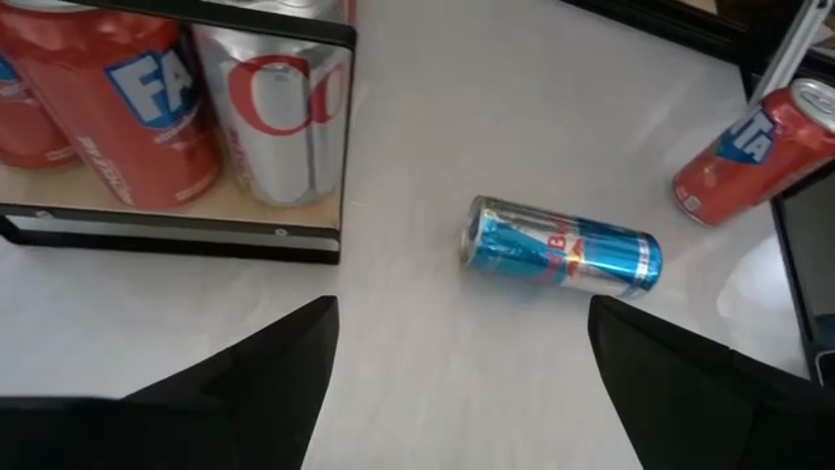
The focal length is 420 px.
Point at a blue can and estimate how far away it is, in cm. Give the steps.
Pixel: (561, 251)
Endpoints: (465, 229), (661, 273)
Size in the image = √((661 − 465)² + (273 − 229)²) = 201 px
True size ≈ 13.8 cm
Depth = focal length × true size ÷ size in the image = 420 × 13.8 ÷ 201 = 28.8 cm
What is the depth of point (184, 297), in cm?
26.5
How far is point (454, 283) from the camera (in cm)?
30.8
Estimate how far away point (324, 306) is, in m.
0.098
